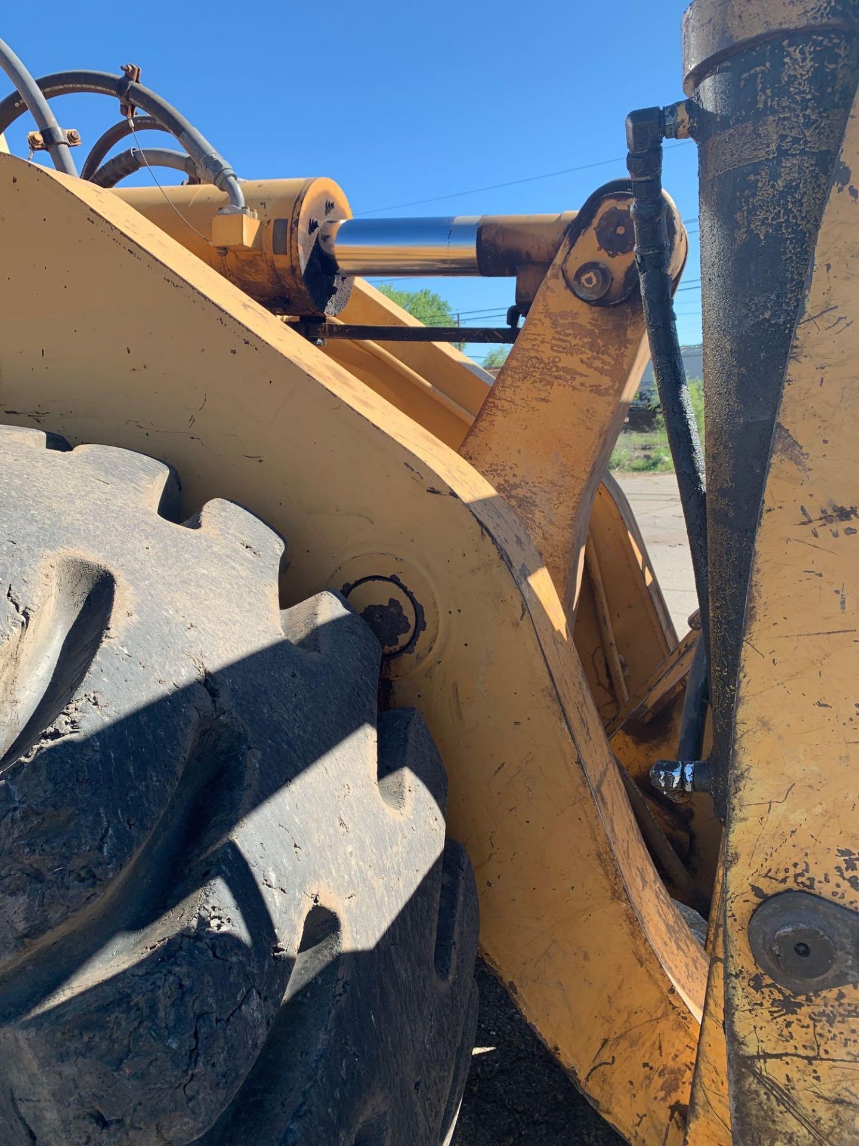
How far would I have to move to get from the spot at pixel (847, 836) to the hydraulic hose located at (668, 337) in a straight line?
Around 2.3 ft.
Guess how far the spot at pixel (597, 242) is from the lens.
Around 5.4 ft.
Please tell me the depth of the hydraulic hose located at (668, 337) as seen from the camera.
Around 5.1 ft.
Find the distance between the spot at pixel (542, 384) and the camera.
Around 5.4 ft.
Along the viewing direction, how far away is the spot at pixel (87, 376)?
Around 5.1 ft.
Please estimate how far the spot at pixel (87, 376) lies from the spot at pixel (542, 384).
Around 2.1 ft.
From this vantage point, how far off is the spot at pixel (847, 836)?
Around 4.9 ft.
